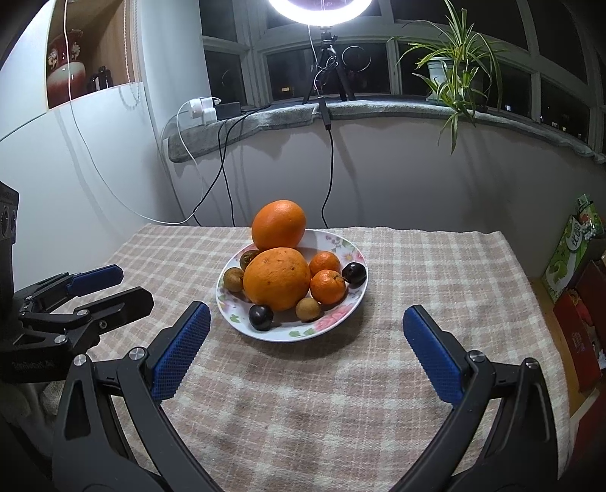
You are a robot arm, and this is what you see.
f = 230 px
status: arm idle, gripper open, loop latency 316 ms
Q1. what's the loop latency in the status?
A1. The loop latency is 316 ms.

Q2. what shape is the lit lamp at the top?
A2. It's ring-shaped.

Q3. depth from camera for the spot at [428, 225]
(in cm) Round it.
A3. 49 centimetres

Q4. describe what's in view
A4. A floral plate of mixed fruit sits on a checked tablecloth between black gripper jaws with blue pads, with a ring light and a potted plant on the window sill behind.

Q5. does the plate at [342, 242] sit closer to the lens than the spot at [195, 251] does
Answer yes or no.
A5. Yes

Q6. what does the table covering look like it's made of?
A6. It looks like woven fabric.

